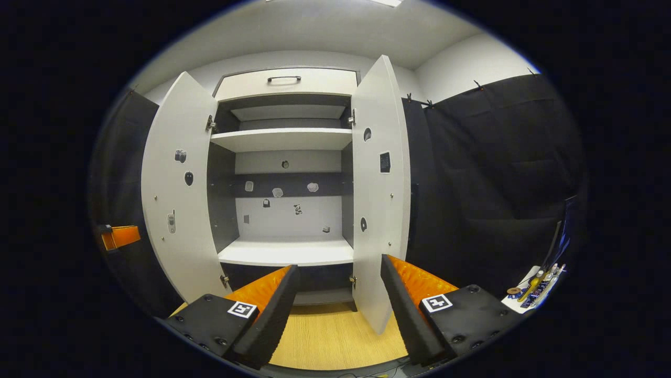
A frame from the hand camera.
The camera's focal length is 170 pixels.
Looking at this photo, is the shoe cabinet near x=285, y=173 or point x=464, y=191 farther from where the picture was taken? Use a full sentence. When the shoe cabinet near x=285, y=173 and point x=464, y=191 are compared by camera distance, the farther is point x=464, y=191.
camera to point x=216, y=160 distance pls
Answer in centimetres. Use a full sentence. Point x=216, y=160 has a depth from the camera of 49 centimeters.
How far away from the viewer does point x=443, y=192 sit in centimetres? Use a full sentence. The camera depth at point x=443, y=192 is 108 centimeters.
